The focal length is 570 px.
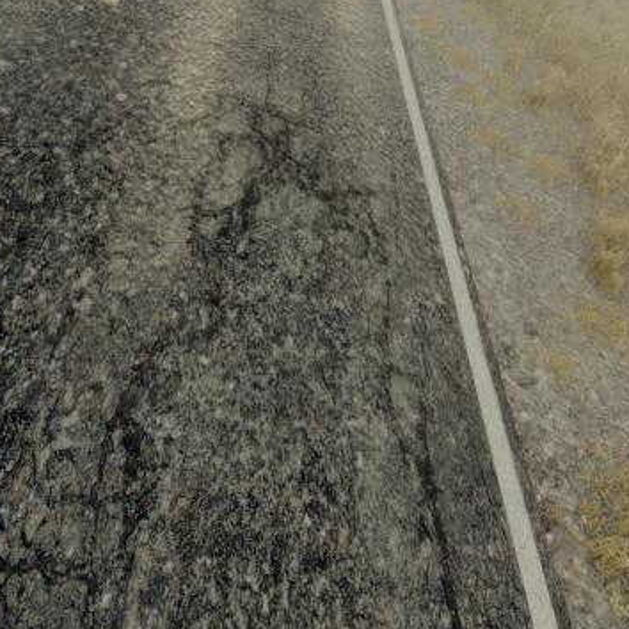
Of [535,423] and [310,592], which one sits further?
[535,423]

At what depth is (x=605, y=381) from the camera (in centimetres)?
498

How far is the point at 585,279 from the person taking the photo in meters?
5.81

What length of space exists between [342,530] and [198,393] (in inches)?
43.8

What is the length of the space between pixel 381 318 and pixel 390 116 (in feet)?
10.1

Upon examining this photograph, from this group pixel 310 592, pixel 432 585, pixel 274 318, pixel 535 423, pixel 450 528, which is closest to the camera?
pixel 310 592

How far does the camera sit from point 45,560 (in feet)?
8.73

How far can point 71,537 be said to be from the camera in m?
2.75

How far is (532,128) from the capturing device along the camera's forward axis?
301 inches

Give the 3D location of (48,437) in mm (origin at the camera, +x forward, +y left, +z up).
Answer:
(2974, 1382, -628)

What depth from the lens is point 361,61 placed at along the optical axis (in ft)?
22.8

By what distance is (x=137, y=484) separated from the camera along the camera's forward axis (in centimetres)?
299

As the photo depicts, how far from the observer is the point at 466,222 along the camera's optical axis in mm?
5748

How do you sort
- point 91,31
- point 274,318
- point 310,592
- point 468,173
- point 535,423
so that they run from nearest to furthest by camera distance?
point 310,592 < point 274,318 < point 535,423 < point 91,31 < point 468,173

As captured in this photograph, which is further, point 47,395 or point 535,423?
point 535,423

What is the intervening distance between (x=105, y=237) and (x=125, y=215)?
0.87ft

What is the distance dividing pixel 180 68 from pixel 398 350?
11.8ft

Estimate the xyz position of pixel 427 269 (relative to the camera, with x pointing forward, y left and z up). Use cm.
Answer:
(489, -96, 41)

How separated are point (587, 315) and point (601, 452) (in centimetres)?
139

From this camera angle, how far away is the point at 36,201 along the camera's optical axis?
152 inches

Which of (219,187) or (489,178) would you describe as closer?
(219,187)

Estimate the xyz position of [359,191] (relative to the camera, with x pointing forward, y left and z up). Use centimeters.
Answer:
(522, -42, 117)

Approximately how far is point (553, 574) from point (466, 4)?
9882mm
